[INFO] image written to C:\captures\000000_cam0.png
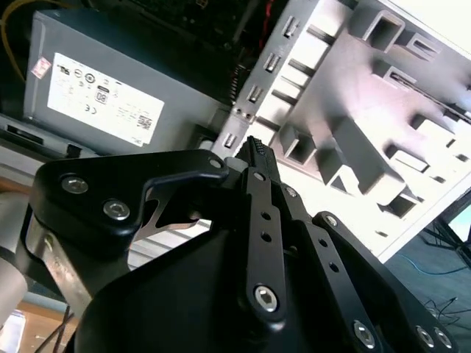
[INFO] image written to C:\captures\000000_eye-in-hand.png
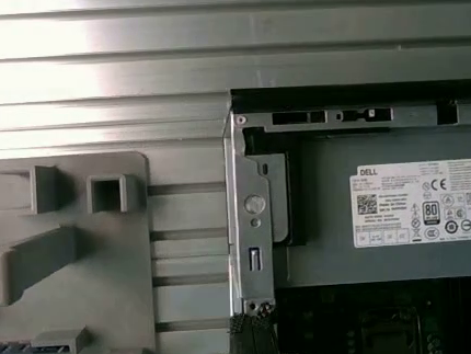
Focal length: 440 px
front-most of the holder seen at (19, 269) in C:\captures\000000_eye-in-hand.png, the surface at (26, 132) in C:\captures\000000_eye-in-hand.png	The holder seen at (19, 269) in C:\captures\000000_eye-in-hand.png.
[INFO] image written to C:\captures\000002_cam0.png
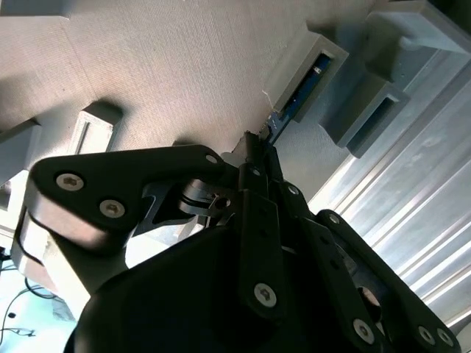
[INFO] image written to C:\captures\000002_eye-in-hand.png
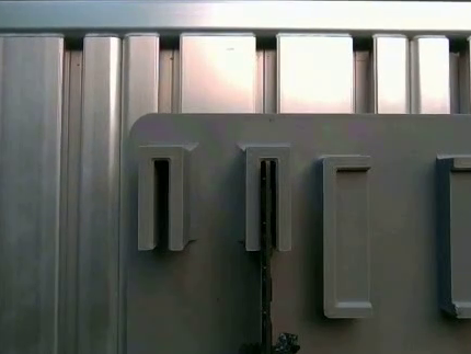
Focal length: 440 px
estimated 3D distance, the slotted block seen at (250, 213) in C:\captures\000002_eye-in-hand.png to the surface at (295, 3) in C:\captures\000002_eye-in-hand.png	0.088 m.
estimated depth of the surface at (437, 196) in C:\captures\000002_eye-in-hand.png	0.169 m.
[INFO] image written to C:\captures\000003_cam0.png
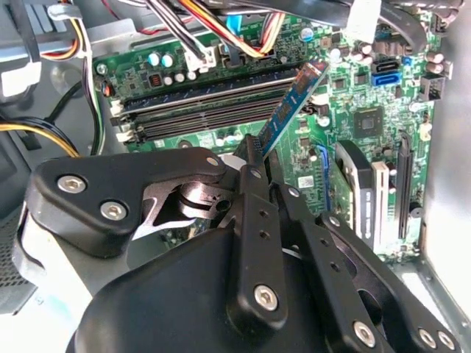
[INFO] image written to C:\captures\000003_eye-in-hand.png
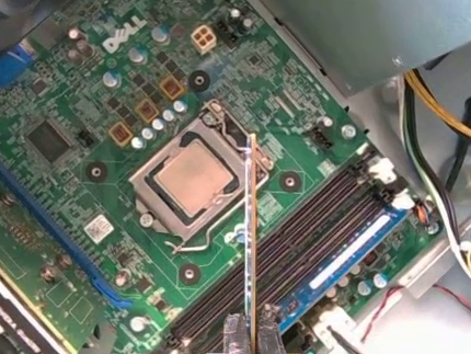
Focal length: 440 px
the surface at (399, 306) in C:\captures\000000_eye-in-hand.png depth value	0.372 m.
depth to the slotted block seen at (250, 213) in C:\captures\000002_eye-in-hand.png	0.152 m.
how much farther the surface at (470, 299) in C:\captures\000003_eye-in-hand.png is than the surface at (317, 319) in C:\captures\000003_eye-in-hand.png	0.037 m.
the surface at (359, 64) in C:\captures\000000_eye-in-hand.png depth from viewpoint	0.386 m.
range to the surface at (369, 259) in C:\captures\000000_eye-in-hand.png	0.229 m.
